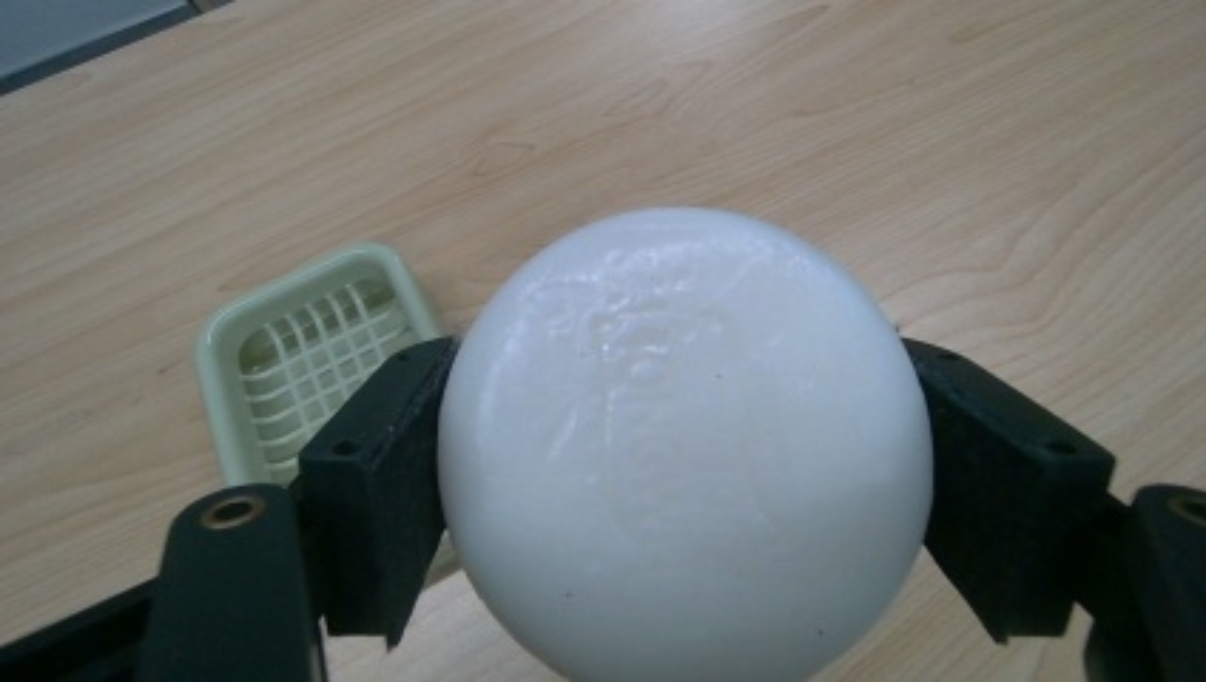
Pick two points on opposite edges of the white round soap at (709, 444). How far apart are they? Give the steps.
Physical span ≈ 6.1 cm
Edges: (442, 444), (928, 444)
Span in the image = 928 - 442 = 486 px
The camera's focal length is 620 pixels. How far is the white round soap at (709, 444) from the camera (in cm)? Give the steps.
Depth = focal length · physical span / span in the image = 620 · 6.1 / 486 = 7.8 cm
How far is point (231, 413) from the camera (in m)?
0.219
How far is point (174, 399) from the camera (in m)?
0.255
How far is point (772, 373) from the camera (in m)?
0.073
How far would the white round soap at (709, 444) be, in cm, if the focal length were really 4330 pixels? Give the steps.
Depth = focal length · physical span / span in the image = 4330 · 6.1 / 486 = 54.3 cm
